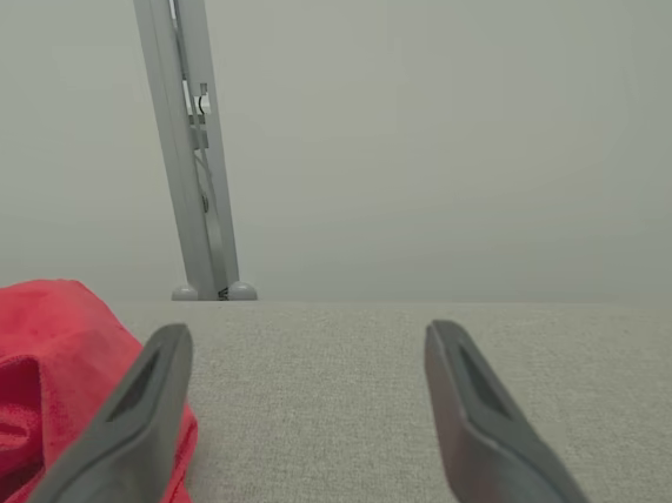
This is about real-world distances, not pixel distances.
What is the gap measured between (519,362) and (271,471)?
0.598 ft

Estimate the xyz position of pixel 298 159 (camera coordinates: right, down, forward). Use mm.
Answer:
(-48, -111, 710)

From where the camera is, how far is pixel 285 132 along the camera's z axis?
69.8 cm

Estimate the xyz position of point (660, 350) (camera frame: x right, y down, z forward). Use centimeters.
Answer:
(21.6, 6.7, 39.7)

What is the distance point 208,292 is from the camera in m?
0.80

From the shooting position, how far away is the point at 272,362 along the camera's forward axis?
382 mm

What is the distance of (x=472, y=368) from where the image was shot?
0.09 meters

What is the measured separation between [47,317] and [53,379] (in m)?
0.04

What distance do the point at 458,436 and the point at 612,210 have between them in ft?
2.27

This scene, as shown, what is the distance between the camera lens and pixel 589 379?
1.196 ft

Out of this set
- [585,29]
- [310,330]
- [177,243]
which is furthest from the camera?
[177,243]

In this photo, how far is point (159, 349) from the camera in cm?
9.3

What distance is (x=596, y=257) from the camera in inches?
28.59

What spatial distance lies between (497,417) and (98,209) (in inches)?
29.51

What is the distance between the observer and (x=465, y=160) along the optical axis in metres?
0.69

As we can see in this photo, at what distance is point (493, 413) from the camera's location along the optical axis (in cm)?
8.3

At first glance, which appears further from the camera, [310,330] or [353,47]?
[353,47]

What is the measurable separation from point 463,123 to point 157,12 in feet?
1.19

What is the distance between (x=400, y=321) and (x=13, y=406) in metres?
0.30

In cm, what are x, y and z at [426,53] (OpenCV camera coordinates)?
(9.5, -21.2, 64.8)

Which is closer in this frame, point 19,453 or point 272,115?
point 19,453

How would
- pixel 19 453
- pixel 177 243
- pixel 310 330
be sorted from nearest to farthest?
pixel 19 453
pixel 310 330
pixel 177 243
